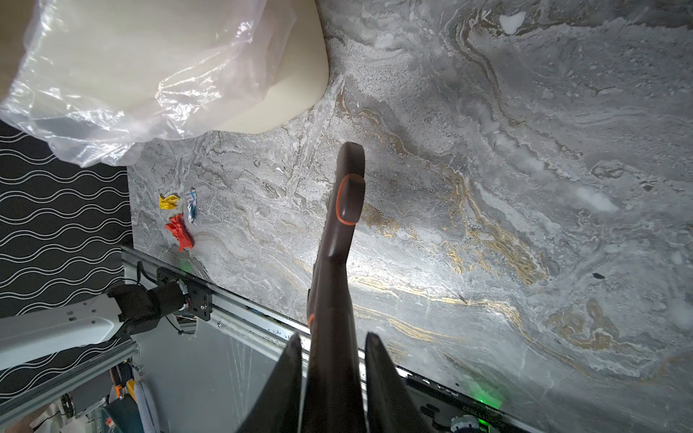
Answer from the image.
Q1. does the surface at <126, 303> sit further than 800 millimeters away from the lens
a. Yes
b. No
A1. b

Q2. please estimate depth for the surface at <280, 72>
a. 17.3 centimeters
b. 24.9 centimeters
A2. b

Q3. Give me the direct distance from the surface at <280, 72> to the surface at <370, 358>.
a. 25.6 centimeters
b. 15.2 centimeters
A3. a

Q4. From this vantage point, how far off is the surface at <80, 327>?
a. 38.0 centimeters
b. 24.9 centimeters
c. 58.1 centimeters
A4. a

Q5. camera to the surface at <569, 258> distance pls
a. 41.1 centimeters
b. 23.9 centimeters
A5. b

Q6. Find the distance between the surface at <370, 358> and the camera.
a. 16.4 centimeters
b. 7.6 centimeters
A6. b

